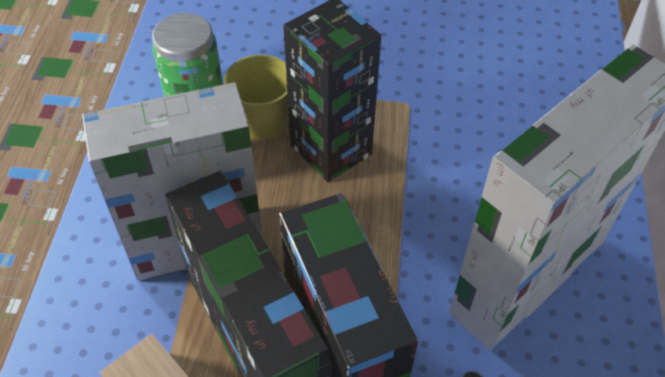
Question: What's the z-distance of the jar near x=186, y=54 from the camera? A rough figure will do. Tell me briefly.
Answer: The distance between the lens and the jar near x=186, y=54 is 908 mm.

Question: What's the z-distance of pixel x=374, y=57 from the camera? A rough figure will do. Tell me briefly.
Answer: The distance between the lens and pixel x=374, y=57 is 837 mm.

Question: What's the z-distance of the box near x=558, y=194 from the camera? A rough figure will do. Tell me briefly.
Answer: The distance between the lens and the box near x=558, y=194 is 607 mm.

Question: What's the z-distance of pixel x=292, y=203 from the camera? A rough figure will do. Tell me briefly.
Answer: The distance between the lens and pixel x=292, y=203 is 938 mm.

Question: What's the z-distance of the cup near x=259, y=88 from the camera? A rough figure will do. Tell me briefly.
Answer: The distance between the lens and the cup near x=259, y=88 is 1007 mm.

Question: What's the z-distance of pixel x=155, y=50 from the camera? A rough figure will do. Tell me briefly.
Answer: The distance between the lens and pixel x=155, y=50 is 931 mm.

Question: Is pixel x=423, y=133 nearer the camera than pixel x=627, y=168, or is it the reverse? Tell me briefly.
Answer: Looking at pixel x=423, y=133 and pixel x=627, y=168, the camera sits closer to pixel x=627, y=168.

